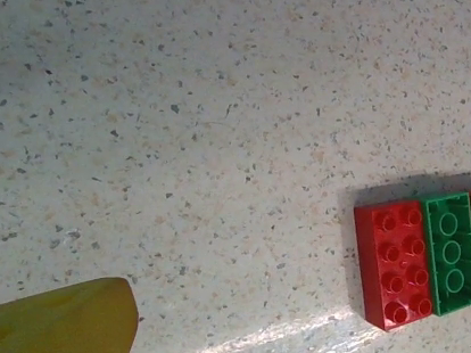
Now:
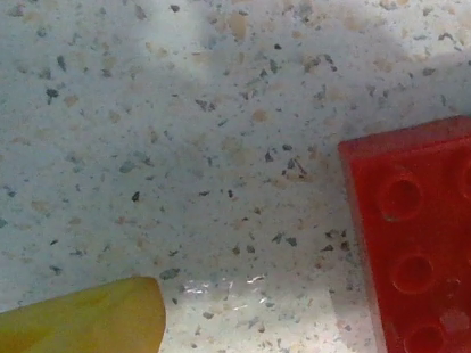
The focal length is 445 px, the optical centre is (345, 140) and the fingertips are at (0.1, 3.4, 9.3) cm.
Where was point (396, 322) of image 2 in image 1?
[386, 275]
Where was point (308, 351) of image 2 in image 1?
[335, 310]
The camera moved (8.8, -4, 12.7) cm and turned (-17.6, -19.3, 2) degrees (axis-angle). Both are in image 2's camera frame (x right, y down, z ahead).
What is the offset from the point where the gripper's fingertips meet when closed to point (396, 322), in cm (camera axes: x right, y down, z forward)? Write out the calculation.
Match in image 1: (386, 275)
Lens distortion: small
With the camera's turn undone = (386, 275) rotated by (17.6, 19.3, -2) degrees = (546, 135)
Disparity in y = 135 - 322 = -187 px
Pixels from centre = 135 - 140 = -5 px
Depth = (focal length × move down - pixels from centre × move ahead) / disparity = (445 × (-4) - (-5) × 12.7) / (-187) = (-1780 - (-63.5)) / (-187) = -1716.5 / (-187) = 9.2 cm
Right of the camera = (x - centre x) × depth / focal length = (396 - 345) × 9.2 / 445 = 1.1 cm
Down from the camera = (y - centre y) × depth / focal length = (322 - 140) × 9.2 / 445 = 3.8 cm
Offset = (right, down, depth) - fingertips = (1.1, 3.8, 9.2) - (0.1, 3.4, 9.3) = (1.0, 0.4, -0.1) cm
Would closing now pinch that exact spot? yes
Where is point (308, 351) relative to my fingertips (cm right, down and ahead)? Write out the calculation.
Match in image 1: (335, 310)
Lens distortion: small
With the camera's turn undone = (335, 310) rotated by (17.6, 19.3, -2) degrees = (490, 167)
Disparity in y = 167 - 351 = -184 px
Pixels from centre = 167 - 140 = 27 px
Depth = (focal length × move down - pixels from centre × move ahead) / disparity = (445 × (-4) - 27 × 12.7) / (-184) = (-1780 - 342.9) / (-184) = -2122.9 / (-184) = 11.5 cm
Right of the camera = (x - centre x) × depth / focal length = (308 - 345) × 11.5 / 445 = -1.0 cm
Down from the camera = (y - centre y) × depth / focal length = (351 - 140) × 11.5 / 445 = 5.5 cm
Offset = (right, down, depth) - fingertips = (-1.0, 5.5, 11.5) - (0.1, 3.4, 9.3) = (-1.1, 2.1, 2.2) cm
Would closing now pinch that exact spot? no
